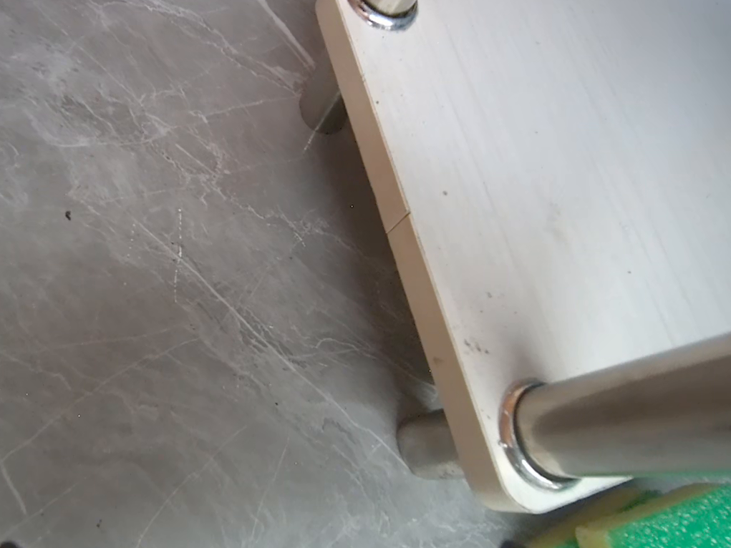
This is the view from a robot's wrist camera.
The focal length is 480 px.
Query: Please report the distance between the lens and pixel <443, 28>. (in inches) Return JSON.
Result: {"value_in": 8.3}
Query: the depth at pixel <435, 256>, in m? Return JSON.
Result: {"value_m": 0.165}
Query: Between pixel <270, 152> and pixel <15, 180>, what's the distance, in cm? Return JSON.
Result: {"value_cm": 11.3}
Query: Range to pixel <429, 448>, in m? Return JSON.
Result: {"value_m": 0.193}
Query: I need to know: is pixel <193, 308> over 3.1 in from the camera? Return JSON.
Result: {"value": true}
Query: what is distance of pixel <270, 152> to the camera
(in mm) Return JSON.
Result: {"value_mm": 232}
